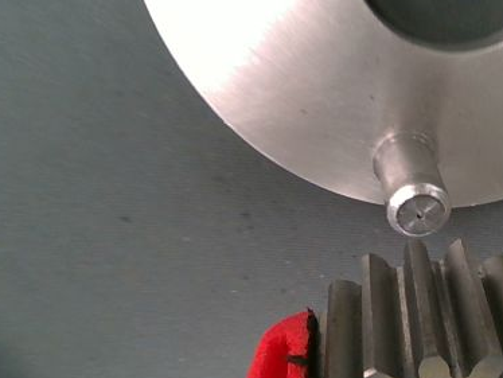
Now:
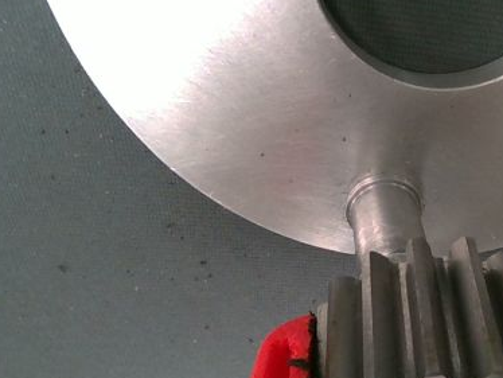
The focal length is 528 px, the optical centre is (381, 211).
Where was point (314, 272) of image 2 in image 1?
[341, 224]
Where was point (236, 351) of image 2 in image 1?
[270, 301]
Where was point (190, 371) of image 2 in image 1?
[228, 321]
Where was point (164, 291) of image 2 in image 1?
[210, 241]
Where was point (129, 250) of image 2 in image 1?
[183, 202]
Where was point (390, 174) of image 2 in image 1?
[411, 129]
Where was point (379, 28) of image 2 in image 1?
[401, 3]
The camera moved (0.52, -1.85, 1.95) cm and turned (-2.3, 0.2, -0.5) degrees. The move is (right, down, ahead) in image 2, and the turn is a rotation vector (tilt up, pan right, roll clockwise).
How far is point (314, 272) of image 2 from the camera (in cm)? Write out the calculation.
In image 1: (341, 224)
Lens distortion: small
With the camera's turn undone = (341, 224) rotated by (2.3, -0.2, 0.5) degrees = (339, 202)
Parallax in y = 202 - 272 = -70 px
Pixels from centre = 202 - 211 = -9 px
Depth = (focal length * move down - pixels from centre * move ahead) / parallax = (528 * (-1.85) - (-9) * 1.95) / (-70) = (-976.8 - (-17.55)) / (-70) = -959.25 / (-70) = 13.7 cm
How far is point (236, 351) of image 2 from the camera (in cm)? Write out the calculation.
In image 1: (270, 301)
Lens distortion: small
With the camera's turn undone = (270, 301) rotated by (2.3, -0.2, 0.5) degrees = (268, 278)
Parallax in y = 278 - 351 = -73 px
Pixels from centre = 278 - 211 = 67 px
Depth = (focal length * move down - pixels from centre * move ahead) / parallax = (528 * (-1.85) - 67 * 1.95) / (-73) = (-976.8 - 130.65) / (-73) = -1107.45 / (-73) = 15.2 cm
